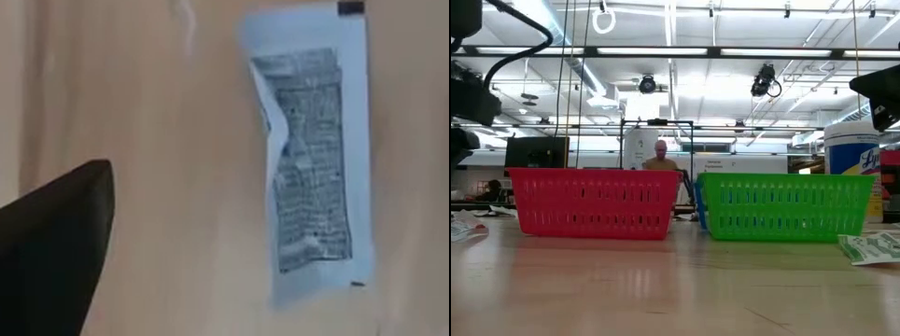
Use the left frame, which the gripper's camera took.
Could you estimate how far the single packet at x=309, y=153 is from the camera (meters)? about 0.120 m
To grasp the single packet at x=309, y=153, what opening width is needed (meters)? about 0.023 m
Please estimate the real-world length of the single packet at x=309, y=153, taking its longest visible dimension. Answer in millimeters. about 66 mm
